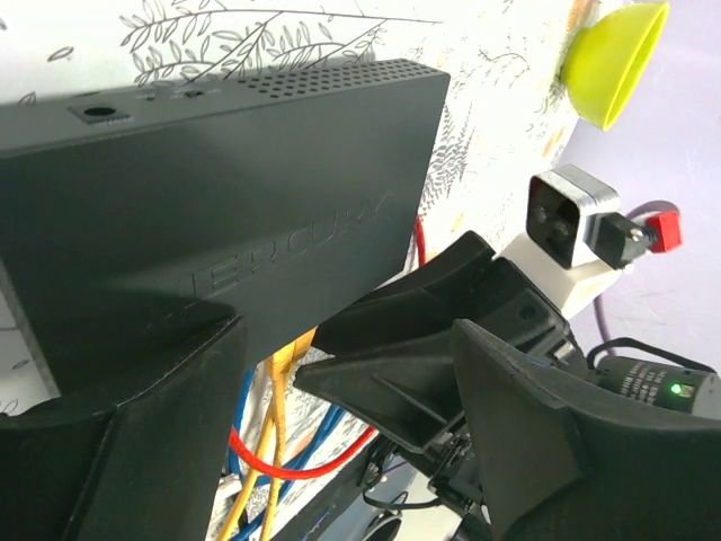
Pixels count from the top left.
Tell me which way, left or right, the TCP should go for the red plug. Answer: Right
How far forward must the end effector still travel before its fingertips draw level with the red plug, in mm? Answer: 68 mm
